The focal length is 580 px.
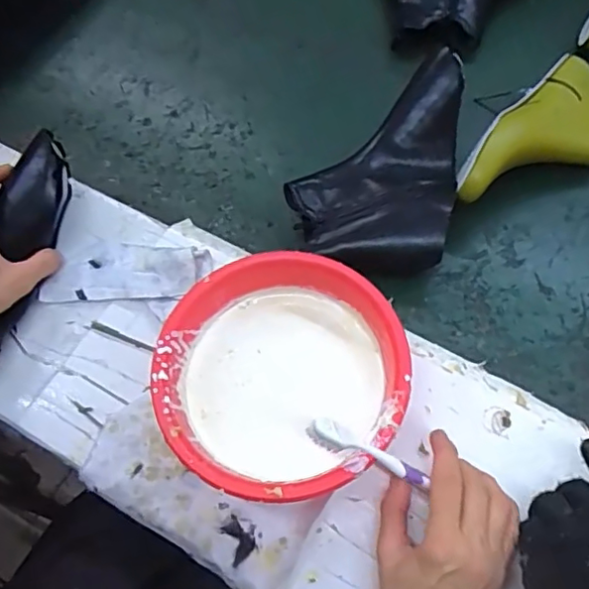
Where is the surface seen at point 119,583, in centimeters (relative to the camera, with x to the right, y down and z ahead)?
(-15.3, 25.5, 50.9)

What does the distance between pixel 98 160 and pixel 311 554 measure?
1.638ft

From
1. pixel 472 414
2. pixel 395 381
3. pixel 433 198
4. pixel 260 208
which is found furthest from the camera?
pixel 260 208

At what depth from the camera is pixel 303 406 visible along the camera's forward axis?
0.47 metres

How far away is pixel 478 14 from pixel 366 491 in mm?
597

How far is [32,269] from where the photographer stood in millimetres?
538

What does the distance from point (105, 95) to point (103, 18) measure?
0.13m

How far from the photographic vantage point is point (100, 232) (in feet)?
1.96

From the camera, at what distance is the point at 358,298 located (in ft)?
1.52

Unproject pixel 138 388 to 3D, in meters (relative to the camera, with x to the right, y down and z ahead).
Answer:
(-0.137, 0.084, 0.517)

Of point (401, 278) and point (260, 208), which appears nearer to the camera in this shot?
point (401, 278)

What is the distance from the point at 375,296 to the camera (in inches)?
17.80

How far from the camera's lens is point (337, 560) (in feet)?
1.47

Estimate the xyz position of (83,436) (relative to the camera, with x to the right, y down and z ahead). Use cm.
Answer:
(-18.0, 12.3, 50.4)

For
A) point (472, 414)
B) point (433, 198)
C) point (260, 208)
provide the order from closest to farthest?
point (472, 414)
point (433, 198)
point (260, 208)

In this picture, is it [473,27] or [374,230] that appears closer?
[374,230]

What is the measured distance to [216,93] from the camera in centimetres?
71.9

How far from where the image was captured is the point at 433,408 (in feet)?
1.59

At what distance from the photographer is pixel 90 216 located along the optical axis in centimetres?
61.1

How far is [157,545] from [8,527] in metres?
0.87

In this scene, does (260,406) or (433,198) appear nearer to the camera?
(260,406)

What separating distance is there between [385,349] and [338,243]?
15.9 cm

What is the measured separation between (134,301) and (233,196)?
0.583 feet
